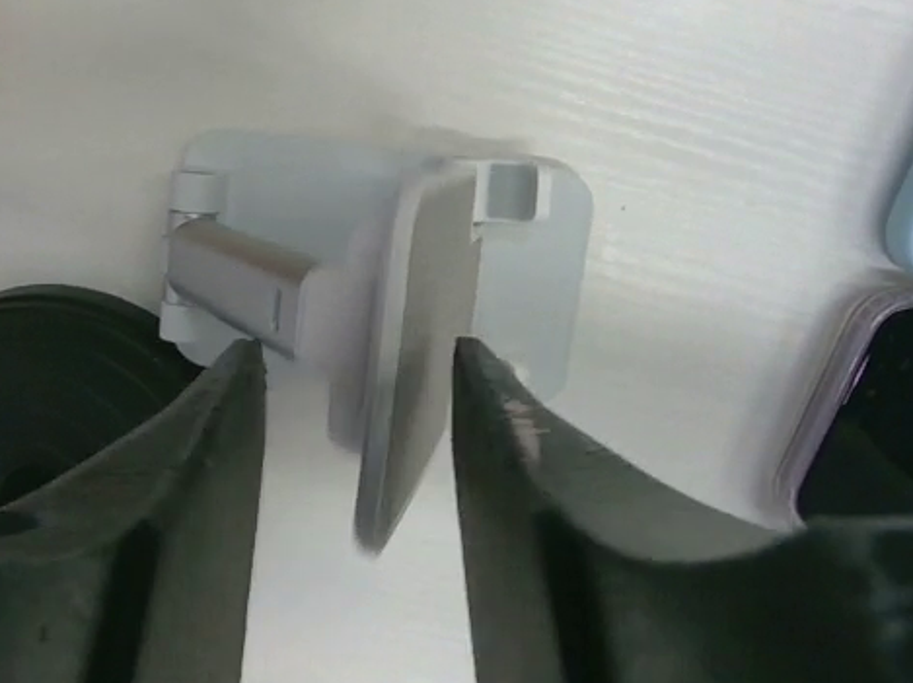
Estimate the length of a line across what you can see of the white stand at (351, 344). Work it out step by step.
Actual size: about 11.1 cm
Edges: (162, 327), (567, 364)
Size in the image = sqrt((567 - 162)^2 + (364 - 327)^2) = 407 px
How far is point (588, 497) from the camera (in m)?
0.080
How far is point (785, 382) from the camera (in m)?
0.233
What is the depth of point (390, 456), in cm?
13.7
